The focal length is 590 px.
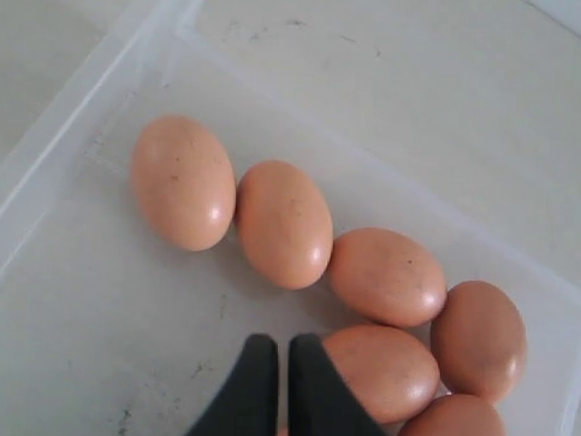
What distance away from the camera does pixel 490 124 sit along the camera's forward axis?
362 millimetres

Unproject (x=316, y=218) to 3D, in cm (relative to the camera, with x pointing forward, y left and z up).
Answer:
(25.6, -1.1, 0.0)

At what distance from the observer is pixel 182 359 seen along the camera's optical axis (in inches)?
10.25

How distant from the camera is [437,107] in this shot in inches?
13.93

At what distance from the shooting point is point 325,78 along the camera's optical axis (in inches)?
13.18

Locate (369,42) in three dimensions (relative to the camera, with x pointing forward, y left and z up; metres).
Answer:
(0.354, -0.047, 0.104)

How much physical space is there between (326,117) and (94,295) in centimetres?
15.4

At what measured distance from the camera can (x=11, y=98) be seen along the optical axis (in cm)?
27.4

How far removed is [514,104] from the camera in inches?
14.74

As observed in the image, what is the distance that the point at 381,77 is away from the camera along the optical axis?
34.8cm

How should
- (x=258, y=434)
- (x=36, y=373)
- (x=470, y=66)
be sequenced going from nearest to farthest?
(x=258, y=434)
(x=36, y=373)
(x=470, y=66)

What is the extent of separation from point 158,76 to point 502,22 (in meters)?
0.23

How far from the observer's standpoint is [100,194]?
0.27 metres

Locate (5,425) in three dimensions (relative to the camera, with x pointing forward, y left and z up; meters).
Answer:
(0.233, 0.111, -0.081)

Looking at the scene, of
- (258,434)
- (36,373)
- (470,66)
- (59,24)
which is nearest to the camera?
(258,434)

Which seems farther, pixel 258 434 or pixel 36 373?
pixel 36 373

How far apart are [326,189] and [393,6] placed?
0.449 feet

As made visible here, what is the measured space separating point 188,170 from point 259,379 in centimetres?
15.4

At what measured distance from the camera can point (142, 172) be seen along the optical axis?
9.57 inches

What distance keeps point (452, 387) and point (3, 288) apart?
7.87 inches

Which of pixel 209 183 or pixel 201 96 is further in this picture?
pixel 201 96

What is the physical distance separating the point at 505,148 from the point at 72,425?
0.914ft

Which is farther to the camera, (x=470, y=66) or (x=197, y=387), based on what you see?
(x=470, y=66)
